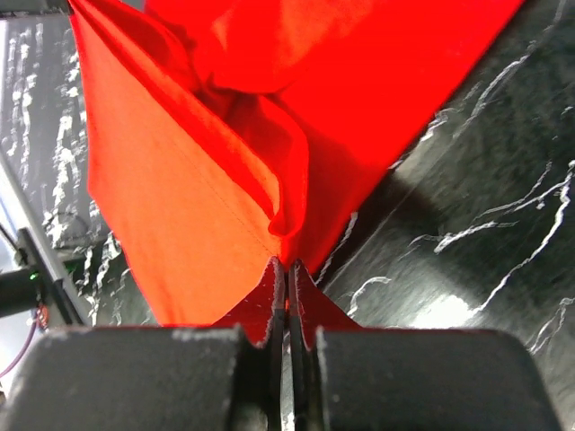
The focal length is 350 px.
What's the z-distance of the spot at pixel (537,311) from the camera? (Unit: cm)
14.4 cm.
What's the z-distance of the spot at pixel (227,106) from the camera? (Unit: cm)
21.2 cm.
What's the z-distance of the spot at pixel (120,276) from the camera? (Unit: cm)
37.5 cm.
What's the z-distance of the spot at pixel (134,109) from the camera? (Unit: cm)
23.4 cm.
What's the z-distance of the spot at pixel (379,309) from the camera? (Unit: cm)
18.9 cm.
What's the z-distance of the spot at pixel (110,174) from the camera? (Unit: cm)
31.1 cm.
